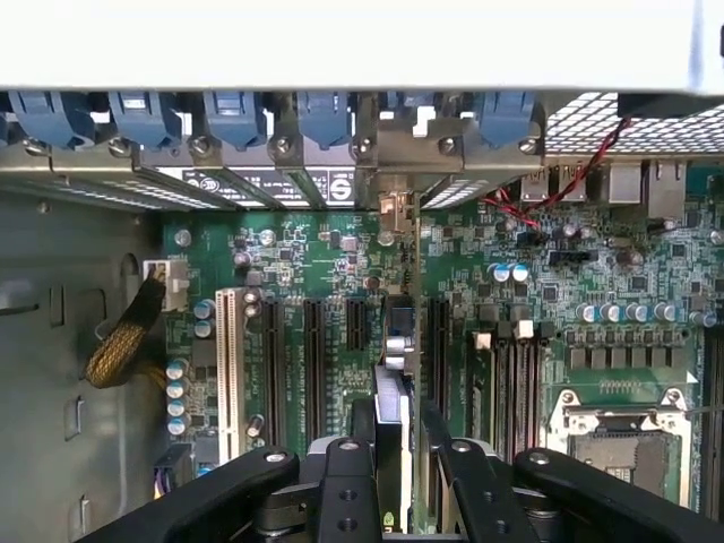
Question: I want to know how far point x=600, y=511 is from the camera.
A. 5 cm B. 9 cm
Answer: B.

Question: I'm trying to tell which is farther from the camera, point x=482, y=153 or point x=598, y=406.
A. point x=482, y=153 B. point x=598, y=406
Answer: B.

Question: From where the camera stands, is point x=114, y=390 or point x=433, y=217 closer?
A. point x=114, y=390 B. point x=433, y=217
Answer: A.

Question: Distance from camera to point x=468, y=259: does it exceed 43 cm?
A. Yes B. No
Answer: B.

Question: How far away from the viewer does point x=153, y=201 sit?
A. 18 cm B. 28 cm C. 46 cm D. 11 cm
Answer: A.

